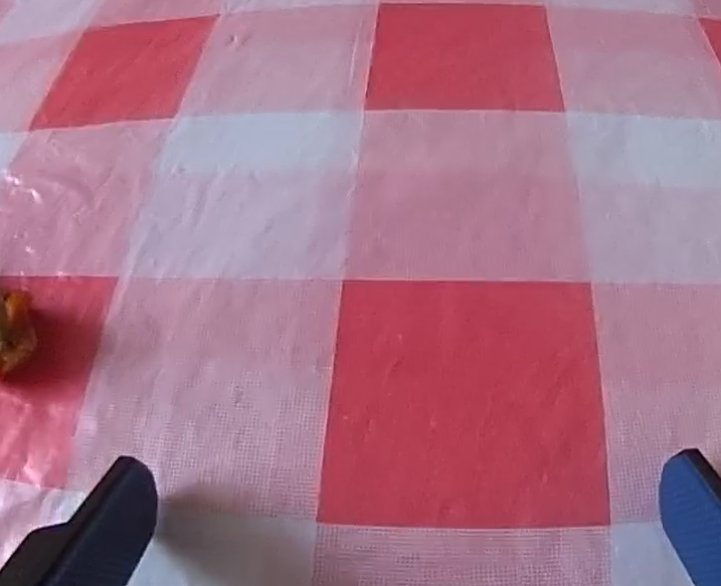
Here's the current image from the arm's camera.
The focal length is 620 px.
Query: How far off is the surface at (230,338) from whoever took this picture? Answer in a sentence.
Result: Seen from the camera, the surface at (230,338) lies at a depth of 13.3 cm.
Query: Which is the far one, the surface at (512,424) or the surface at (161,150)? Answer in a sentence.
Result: Of the surface at (512,424) and the surface at (161,150), the camera is farther from the surface at (161,150).
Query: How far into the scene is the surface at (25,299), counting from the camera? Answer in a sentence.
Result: The surface at (25,299) has a depth from the camera of 13.5 cm.
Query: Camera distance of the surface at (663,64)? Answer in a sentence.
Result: The camera is separated from the surface at (663,64) by 16.5 cm.
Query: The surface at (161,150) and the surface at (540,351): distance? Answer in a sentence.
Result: The vector from the surface at (161,150) to the surface at (540,351) has a length of 11.4 cm.
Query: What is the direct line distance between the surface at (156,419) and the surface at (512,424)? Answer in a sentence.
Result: The distance of the surface at (156,419) from the surface at (512,424) is about 7.3 cm.
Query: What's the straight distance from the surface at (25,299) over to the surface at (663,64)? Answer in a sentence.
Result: The distance of the surface at (25,299) from the surface at (663,64) is about 19.0 cm.
